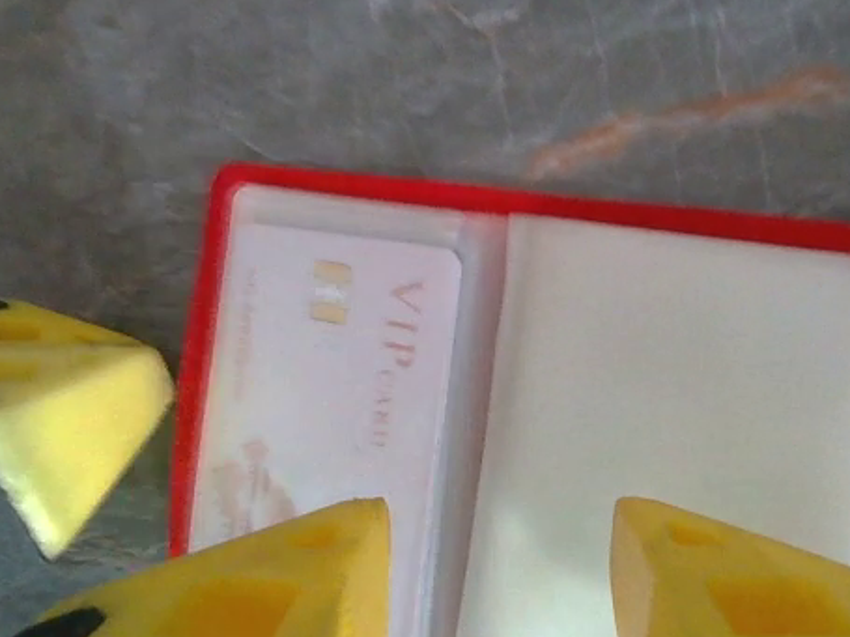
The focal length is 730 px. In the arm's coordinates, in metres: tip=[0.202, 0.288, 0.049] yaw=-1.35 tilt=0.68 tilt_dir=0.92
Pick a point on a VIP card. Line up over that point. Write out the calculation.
VIP card: pixel (335, 380)
Spot straight below the gripper: (574, 490)
Gap right in the image ≈ -0.049 m
Gap up in the image ≈ 0.015 m
Image right, in the arm's axes = (cos(yaw), sin(yaw)) = (cos(-1.35), sin(-1.35)) = (0.219, -0.976)
Image up, in the arm's axes = (-sin(yaw), cos(yaw)) = (0.976, 0.219)
Move = gap right · image right + gap up · image up = -0.049 · (0.219, -0.976) + 0.015 · (0.976, 0.219) = (0.004, 0.051) m
New position = tip + move = (0.202, 0.288) + (0.004, 0.051) = (0.206, 0.339) m
Distance to move = √(0.004² + 0.051²) = 0.051 m
Lined up before moving (within 0.02 m)? 0.051 ≥ 0.02, so no
